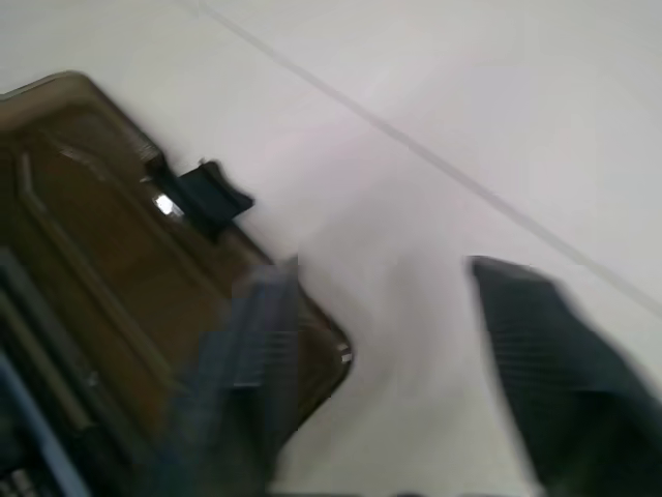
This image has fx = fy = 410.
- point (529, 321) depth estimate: 0.074m
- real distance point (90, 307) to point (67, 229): 0.040m
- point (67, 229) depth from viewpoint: 0.173m
